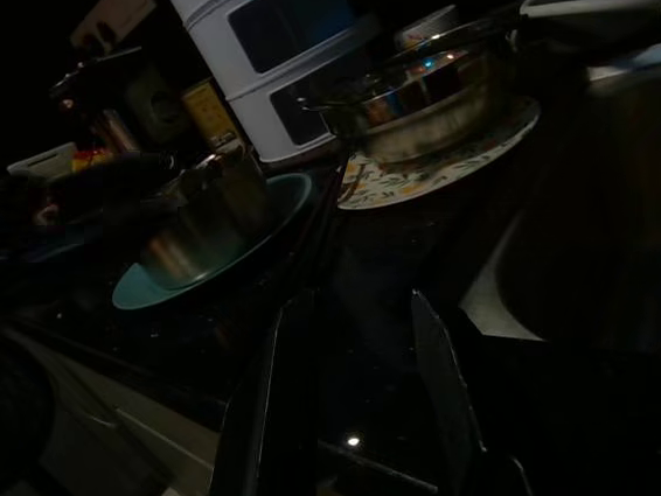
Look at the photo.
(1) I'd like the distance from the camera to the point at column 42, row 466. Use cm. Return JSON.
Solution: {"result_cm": 88.0}
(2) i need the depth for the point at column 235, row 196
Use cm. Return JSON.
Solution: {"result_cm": 39.6}
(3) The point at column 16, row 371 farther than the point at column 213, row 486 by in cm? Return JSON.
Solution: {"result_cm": 76.6}
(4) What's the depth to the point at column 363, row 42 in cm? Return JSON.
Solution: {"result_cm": 56.5}
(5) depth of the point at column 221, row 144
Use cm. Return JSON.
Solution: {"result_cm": 89.1}
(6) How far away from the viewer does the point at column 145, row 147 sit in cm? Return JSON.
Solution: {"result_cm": 82.3}
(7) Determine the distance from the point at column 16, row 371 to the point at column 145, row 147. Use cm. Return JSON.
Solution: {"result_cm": 45.8}
